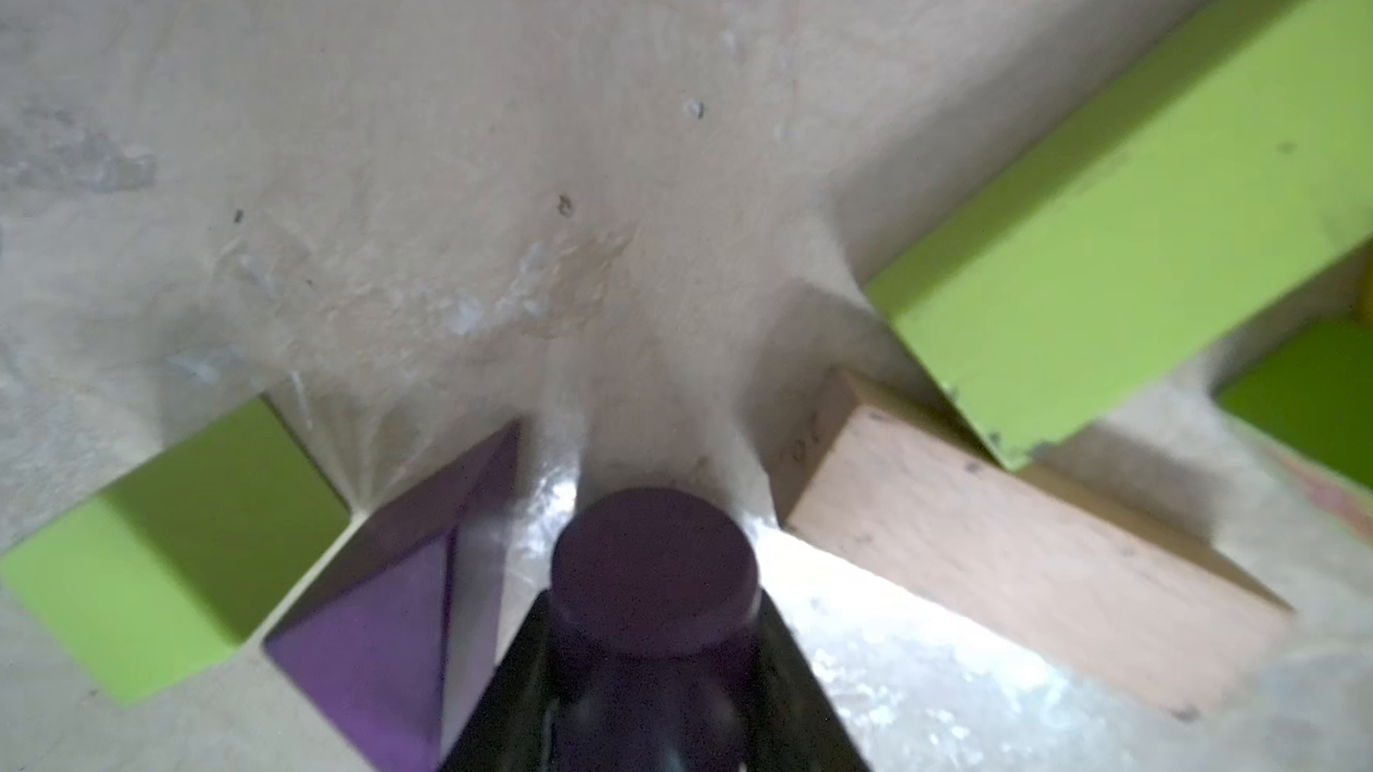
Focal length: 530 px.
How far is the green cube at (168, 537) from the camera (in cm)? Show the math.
True size ≈ 2.9 cm
Opposite edges: (126, 474), (240, 644)
Size in the image = √((240 - 126)² + (644 - 474)²) = 205 px
Distance = focal length × true size / size in the image = 530 × 2.9 / 205 = 7.5 cm
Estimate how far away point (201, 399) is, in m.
0.103
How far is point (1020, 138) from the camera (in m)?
0.076
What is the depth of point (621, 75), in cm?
8.0
